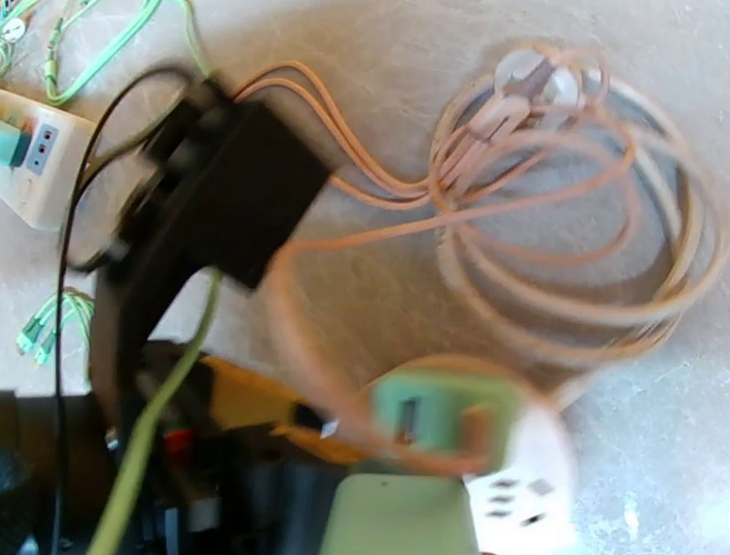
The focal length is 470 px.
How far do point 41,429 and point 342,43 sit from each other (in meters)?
0.216

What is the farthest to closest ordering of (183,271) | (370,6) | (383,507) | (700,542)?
(370,6) > (700,542) > (183,271) > (383,507)

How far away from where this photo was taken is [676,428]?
6.40 inches

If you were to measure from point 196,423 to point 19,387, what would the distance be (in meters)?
0.297

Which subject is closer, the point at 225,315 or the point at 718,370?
the point at 718,370

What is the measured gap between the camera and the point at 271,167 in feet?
0.352

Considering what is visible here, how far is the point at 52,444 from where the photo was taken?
97 mm

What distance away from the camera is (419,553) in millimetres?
58

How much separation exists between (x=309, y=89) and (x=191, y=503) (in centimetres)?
19.6

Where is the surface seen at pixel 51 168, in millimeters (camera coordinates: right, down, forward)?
(-207, -78, 247)

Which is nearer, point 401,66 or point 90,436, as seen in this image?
point 90,436

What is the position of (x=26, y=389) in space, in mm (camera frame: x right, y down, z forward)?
(-273, 79, 286)

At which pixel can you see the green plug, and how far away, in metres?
(398, 542), 0.061 metres

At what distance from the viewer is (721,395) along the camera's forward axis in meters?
0.157

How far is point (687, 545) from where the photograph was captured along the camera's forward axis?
0.499ft

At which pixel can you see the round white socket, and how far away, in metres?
[519,497], 0.165 metres

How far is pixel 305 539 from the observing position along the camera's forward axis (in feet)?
0.340

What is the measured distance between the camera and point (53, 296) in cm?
27.6

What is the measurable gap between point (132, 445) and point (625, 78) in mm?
240
